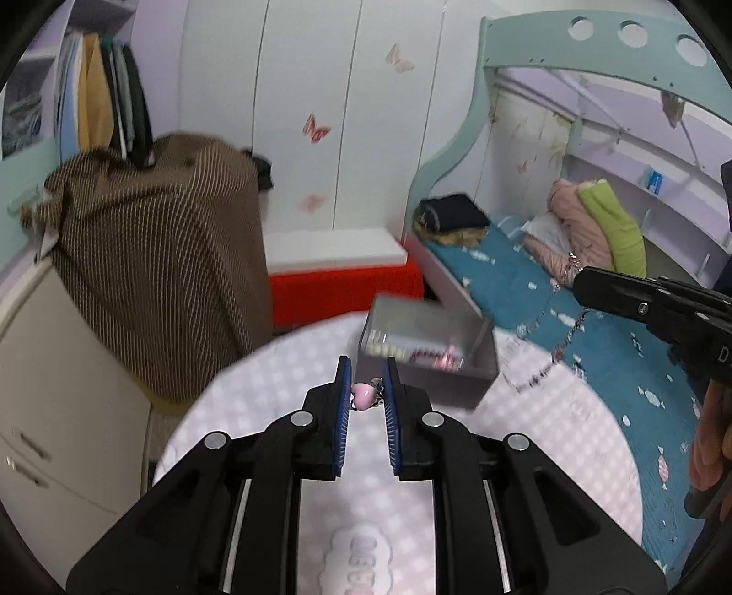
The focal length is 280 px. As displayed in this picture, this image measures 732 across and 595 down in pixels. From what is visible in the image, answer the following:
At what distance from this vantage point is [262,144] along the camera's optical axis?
1034 mm

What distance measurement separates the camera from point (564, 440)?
0.797 ft

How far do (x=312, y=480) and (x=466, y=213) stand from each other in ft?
4.182

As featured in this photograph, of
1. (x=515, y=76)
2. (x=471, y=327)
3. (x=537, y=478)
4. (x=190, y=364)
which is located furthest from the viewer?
(x=515, y=76)

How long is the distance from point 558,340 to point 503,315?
23.0 centimetres

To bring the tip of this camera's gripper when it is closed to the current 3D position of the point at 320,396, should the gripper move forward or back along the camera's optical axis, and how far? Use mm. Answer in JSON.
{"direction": "back", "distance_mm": 34}

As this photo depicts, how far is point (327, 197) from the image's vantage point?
127.4cm

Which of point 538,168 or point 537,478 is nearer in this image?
point 537,478

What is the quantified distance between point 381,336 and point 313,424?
0.288m

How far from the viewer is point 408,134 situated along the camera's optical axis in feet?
3.848

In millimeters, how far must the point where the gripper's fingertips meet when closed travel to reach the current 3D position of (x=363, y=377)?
161

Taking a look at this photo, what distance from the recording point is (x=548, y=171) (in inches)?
57.29

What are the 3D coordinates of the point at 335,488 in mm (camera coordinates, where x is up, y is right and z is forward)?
(-173, -28, 206)

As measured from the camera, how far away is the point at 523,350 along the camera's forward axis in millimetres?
366

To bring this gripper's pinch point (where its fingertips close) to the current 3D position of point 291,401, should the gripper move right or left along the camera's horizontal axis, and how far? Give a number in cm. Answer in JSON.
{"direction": "left", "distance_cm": 8.0}

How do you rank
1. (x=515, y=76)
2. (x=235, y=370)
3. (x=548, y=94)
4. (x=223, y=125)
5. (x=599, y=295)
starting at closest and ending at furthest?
(x=599, y=295), (x=235, y=370), (x=223, y=125), (x=515, y=76), (x=548, y=94)

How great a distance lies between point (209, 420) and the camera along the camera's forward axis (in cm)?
23.9

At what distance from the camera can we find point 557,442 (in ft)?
0.795

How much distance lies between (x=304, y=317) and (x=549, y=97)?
1863mm

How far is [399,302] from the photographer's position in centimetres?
32.9

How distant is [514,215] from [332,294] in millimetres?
1244

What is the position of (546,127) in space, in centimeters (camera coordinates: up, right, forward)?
(104.5, 112.3, 125.1)

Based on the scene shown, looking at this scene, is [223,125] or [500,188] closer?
[223,125]

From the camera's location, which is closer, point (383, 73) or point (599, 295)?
point (599, 295)

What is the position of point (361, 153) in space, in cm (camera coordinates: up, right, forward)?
(65.3, -2.3, 118.3)

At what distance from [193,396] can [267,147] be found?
1.018 metres

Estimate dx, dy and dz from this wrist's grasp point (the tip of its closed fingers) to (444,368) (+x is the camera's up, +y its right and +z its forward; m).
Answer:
(-0.035, 0.074, 0.121)
